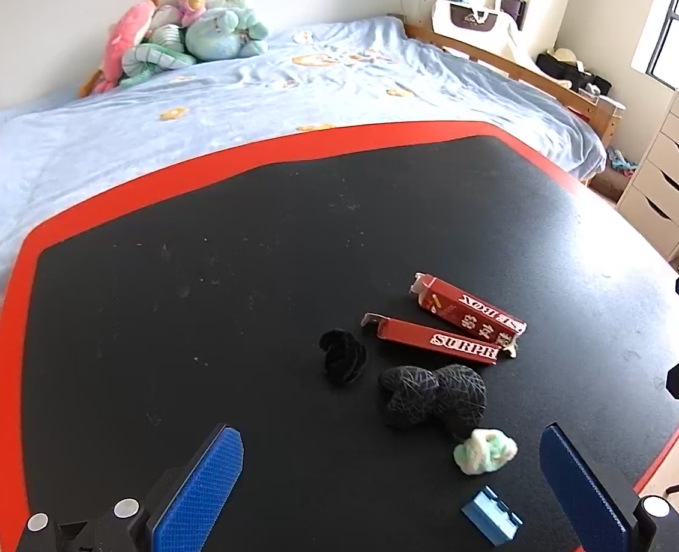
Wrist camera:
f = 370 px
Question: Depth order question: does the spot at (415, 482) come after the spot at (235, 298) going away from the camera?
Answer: no

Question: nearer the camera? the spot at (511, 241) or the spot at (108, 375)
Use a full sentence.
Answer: In the depth comparison of the spot at (511, 241) and the spot at (108, 375), the closer one is the spot at (108, 375).

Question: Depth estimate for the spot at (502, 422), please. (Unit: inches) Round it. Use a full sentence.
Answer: The camera sees the spot at (502, 422) at a depth of 8 in.

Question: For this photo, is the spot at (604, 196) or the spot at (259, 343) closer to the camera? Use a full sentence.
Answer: The spot at (604, 196) and the spot at (259, 343) differ in depth, and the closer of them is the spot at (259, 343).

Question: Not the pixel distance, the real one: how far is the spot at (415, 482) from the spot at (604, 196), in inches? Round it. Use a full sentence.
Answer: Between the spot at (415, 482) and the spot at (604, 196), the distance is 69 in.

